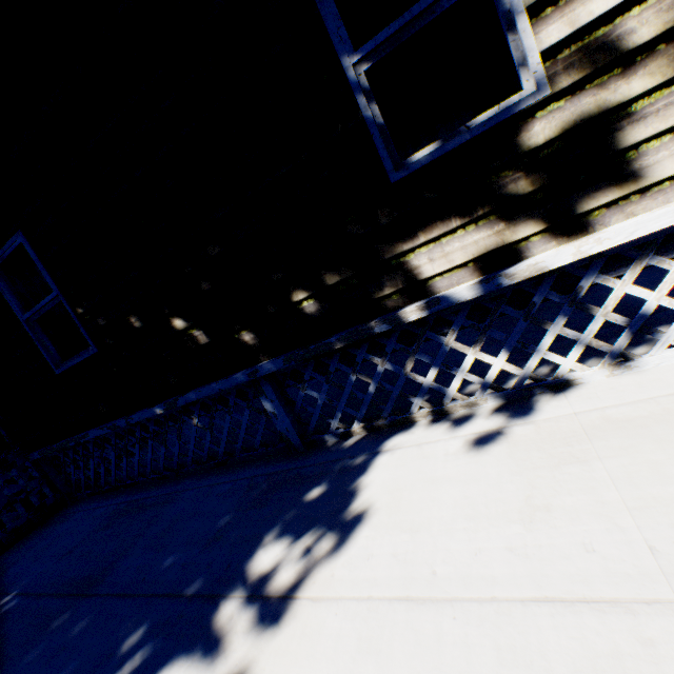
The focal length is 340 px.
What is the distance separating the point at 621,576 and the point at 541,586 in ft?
0.99

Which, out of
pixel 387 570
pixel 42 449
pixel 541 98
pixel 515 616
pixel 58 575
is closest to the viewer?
pixel 515 616

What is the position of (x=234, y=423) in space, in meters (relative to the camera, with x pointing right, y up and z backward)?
(-1.75, -1.48, -5.73)

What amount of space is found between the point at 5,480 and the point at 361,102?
719cm

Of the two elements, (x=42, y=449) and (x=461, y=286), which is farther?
(x=42, y=449)

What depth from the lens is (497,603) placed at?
1.47 metres

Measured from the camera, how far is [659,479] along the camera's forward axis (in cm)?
164

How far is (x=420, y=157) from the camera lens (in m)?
2.38

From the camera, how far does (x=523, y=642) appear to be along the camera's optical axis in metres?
1.30

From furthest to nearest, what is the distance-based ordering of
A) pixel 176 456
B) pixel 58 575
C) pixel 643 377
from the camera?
1. pixel 176 456
2. pixel 58 575
3. pixel 643 377

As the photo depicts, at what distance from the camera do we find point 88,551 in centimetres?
375

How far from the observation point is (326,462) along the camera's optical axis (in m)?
3.19

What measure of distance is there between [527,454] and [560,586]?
0.85 metres

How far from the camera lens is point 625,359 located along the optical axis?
2.48 metres

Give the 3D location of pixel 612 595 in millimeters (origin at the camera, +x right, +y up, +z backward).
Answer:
(1074, -1008, -1314)

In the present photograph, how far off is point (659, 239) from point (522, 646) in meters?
2.41

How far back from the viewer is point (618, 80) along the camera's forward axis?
6.24 feet

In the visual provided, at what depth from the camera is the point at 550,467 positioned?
2.00m

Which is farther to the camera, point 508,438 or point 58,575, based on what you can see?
point 58,575

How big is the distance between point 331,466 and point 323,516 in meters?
0.62

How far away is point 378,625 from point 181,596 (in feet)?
5.26

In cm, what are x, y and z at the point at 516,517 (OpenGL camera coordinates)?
(96, -96, -180)

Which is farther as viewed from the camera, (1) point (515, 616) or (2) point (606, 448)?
(2) point (606, 448)
